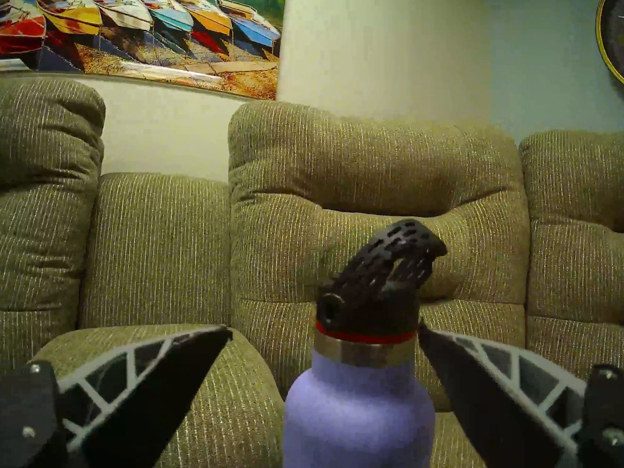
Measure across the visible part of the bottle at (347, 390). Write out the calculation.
Physical size ≈ 6.3 cm
Edges: (291, 387), (429, 396)
Apparent size = √((429 − 291)² + (396 − 387)²) = 138 px
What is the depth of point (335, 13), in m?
1.100
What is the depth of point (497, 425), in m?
0.068
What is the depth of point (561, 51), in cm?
110.1
